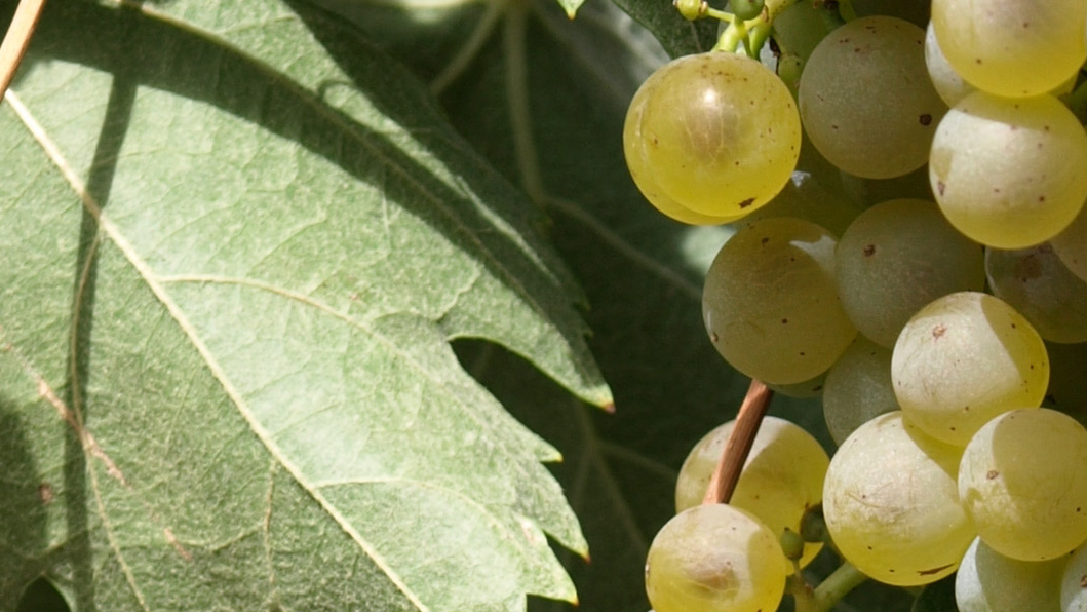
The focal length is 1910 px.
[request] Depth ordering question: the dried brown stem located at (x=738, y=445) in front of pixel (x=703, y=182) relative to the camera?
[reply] no
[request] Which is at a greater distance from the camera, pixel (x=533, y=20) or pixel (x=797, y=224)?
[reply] pixel (x=533, y=20)
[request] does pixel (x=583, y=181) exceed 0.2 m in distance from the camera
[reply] yes
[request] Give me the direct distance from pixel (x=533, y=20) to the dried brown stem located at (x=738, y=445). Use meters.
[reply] 0.096 m
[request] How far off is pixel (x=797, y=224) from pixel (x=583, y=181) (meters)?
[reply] 0.088 m
